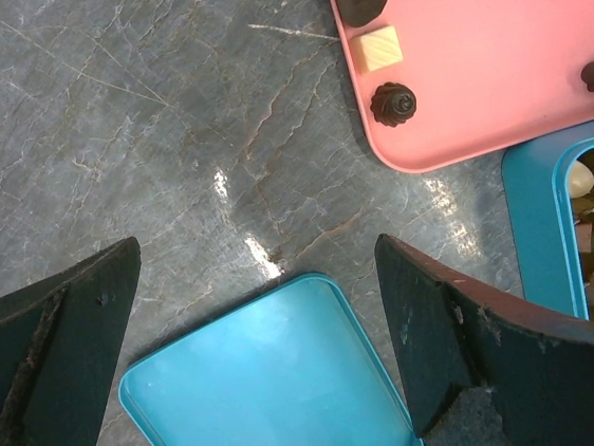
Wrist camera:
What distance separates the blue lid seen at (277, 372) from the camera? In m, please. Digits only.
0.317

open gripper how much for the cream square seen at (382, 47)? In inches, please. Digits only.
1.2

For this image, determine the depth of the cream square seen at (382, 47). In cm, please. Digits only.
26.0

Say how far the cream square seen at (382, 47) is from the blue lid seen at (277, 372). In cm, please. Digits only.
24.5

